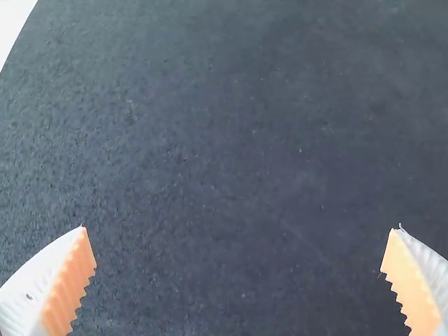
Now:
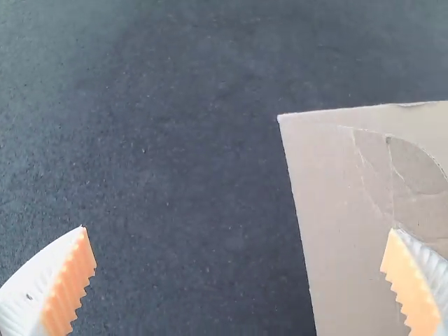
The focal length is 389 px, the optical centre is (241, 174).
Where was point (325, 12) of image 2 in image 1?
out of view
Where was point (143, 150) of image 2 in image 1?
[300, 150]
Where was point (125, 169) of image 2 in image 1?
[281, 166]
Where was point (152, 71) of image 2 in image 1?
[308, 73]
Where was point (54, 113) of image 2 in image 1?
[202, 97]
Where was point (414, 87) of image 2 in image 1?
out of view
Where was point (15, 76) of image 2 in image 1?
[152, 52]
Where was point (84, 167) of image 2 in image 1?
[236, 158]
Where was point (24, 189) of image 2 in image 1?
[164, 170]
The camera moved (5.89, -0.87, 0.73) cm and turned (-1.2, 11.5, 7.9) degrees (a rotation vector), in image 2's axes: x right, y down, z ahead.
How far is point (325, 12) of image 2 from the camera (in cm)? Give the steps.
Same point in image 1: out of view, so can't triangulate
Estimated depth ≈ 40.7 cm
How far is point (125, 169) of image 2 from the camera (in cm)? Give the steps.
Same point in image 1: (281, 166)
Lens distortion: too large to triangulate
Estimated depth ≈ 28.7 cm
